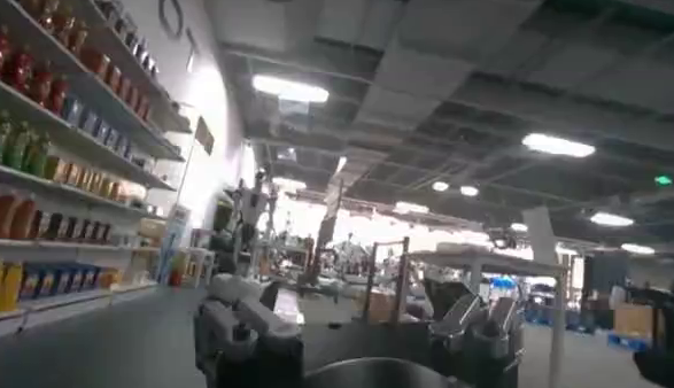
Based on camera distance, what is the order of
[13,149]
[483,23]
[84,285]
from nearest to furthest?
[13,149] < [84,285] < [483,23]

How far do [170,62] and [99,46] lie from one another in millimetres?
2351

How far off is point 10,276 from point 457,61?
4.779m

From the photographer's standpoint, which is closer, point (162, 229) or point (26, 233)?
point (26, 233)

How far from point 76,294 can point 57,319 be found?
0.234 meters

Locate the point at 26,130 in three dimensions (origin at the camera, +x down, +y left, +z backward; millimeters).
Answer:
(-297, 1449, -1762)

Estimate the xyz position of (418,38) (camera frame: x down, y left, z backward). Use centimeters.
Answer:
(-189.0, -99.2, -463.9)

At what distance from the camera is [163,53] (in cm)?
443.3

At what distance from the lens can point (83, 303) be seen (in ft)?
8.596

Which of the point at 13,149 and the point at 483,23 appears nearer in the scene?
the point at 13,149

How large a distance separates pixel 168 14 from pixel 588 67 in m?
5.461

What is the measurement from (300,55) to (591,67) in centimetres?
438.8

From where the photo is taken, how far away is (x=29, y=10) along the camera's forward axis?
5.571 feet

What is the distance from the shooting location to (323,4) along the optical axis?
17.061 ft

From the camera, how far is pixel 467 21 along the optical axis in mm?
4136

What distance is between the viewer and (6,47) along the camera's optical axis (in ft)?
5.160

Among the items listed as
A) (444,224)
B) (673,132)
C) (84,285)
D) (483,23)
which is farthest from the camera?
(444,224)

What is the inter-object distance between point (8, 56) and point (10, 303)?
3.722 ft

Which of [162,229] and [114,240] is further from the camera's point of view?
[162,229]

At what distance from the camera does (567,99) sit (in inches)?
239.04

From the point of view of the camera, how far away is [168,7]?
170.74 inches

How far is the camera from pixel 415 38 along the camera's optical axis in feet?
15.264

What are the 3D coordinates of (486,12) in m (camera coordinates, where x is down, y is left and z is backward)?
(-1.884, -1.548, -3.940)
